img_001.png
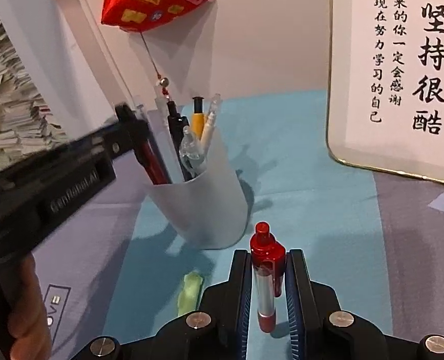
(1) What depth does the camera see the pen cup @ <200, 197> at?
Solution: The distance from the camera to the pen cup @ <200, 197> is 23.5 centimetres.
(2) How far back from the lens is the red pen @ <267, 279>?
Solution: The z-distance from the camera to the red pen @ <267, 279> is 12.1 centimetres.
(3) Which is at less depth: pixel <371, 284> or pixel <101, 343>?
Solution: Of pixel <371, 284> and pixel <101, 343>, the lower depth value goes to pixel <101, 343>.
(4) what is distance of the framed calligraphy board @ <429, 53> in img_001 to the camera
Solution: The framed calligraphy board @ <429, 53> in img_001 lies at roughly 21.5 centimetres from the camera.
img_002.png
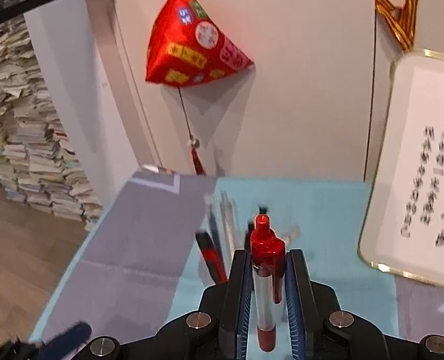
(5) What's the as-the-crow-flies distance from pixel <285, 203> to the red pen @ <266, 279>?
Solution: The straight-line distance between pixel <285, 203> and the red pen @ <266, 279> is 32.8 centimetres.
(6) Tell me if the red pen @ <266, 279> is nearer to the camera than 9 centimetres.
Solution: No
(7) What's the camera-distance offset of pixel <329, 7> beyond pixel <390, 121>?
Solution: Pixel <329, 7> sits deeper in the scene than pixel <390, 121>, by 17.7 centimetres.
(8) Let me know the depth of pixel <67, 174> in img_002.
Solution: Pixel <67, 174> in img_002 has a depth from the camera of 110.1 centimetres.
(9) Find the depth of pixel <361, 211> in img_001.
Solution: Seen from the camera, pixel <361, 211> in img_001 lies at a depth of 26.4 centimetres.
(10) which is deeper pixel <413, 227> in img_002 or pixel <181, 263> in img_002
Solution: Between pixel <413, 227> in img_002 and pixel <181, 263> in img_002, the more distant from the lens is pixel <181, 263> in img_002.
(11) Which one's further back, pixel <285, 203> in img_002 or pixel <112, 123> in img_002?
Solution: Of the pair pixel <285, 203> in img_002 and pixel <112, 123> in img_002, the one farther out is pixel <112, 123> in img_002.
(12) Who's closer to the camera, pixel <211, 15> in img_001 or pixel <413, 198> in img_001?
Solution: Between pixel <211, 15> in img_001 and pixel <413, 198> in img_001, the one more in the foreground is pixel <413, 198> in img_001.
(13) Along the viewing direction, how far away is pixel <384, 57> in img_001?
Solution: In camera coordinates, pixel <384, 57> in img_001 has a depth of 24.1 centimetres.
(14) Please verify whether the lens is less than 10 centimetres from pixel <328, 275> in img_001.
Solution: No
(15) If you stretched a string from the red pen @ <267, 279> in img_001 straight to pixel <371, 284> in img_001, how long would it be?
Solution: The distance separating the red pen @ <267, 279> in img_001 and pixel <371, 284> in img_001 is roughly 14.4 centimetres.
